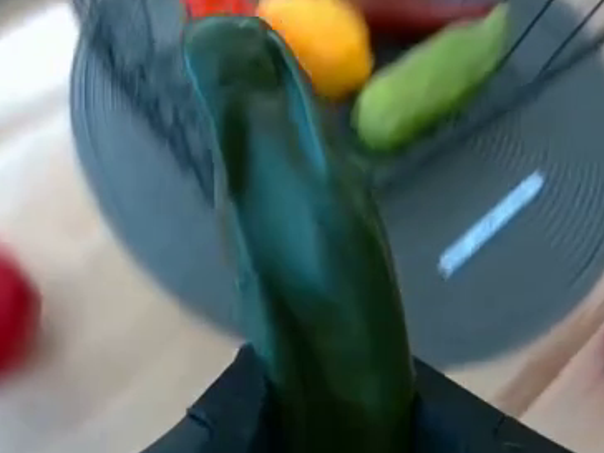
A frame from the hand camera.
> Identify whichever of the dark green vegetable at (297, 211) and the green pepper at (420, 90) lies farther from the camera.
green pepper
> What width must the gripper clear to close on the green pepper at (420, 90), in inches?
1.4
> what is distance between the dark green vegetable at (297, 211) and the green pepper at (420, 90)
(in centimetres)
19.8
